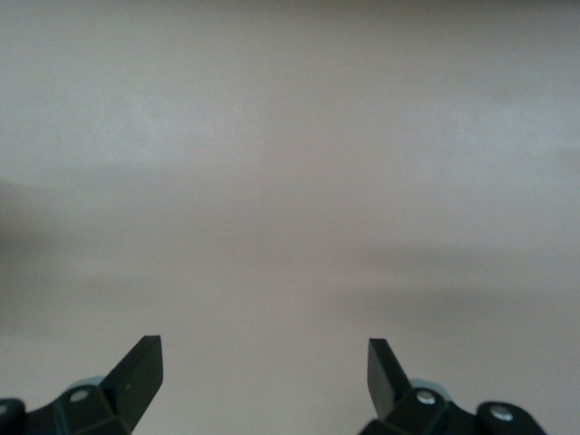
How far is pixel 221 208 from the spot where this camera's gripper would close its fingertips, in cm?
39.8

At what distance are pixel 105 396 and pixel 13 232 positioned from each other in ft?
1.901

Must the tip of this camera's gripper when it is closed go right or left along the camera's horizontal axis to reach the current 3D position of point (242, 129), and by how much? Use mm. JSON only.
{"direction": "left", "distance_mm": 64}

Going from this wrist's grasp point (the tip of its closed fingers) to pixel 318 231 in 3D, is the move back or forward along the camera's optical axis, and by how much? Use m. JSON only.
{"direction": "forward", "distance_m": 0.382}

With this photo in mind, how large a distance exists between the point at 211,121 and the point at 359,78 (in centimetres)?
22.9

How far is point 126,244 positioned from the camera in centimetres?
54.9

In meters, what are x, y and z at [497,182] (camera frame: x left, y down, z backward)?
(-0.316, -0.056, -0.536)

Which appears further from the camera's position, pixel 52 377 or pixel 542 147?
pixel 52 377

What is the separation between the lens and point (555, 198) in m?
0.538

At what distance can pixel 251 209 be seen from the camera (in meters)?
0.542

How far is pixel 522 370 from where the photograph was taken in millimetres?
572

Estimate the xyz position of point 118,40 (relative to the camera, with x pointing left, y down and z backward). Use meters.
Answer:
(0.256, -0.263, -0.511)

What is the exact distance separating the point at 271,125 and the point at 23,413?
1.539 feet

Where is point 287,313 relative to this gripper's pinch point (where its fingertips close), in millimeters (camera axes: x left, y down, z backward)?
(-3, 91, -398)

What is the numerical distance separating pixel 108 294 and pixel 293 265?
11.85 inches

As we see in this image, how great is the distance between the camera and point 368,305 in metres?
0.560

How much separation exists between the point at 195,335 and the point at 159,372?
44.7 centimetres

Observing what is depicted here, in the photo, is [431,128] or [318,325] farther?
[318,325]

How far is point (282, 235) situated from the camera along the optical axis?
0.547 metres

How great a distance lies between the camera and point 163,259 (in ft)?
1.811

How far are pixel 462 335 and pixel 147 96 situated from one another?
62.0cm

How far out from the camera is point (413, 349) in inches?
22.37

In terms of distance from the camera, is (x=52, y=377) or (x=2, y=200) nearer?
(x=2, y=200)

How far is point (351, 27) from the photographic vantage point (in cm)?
50.8

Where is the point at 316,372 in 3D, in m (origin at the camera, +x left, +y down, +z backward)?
(-0.040, 0.252, -0.574)
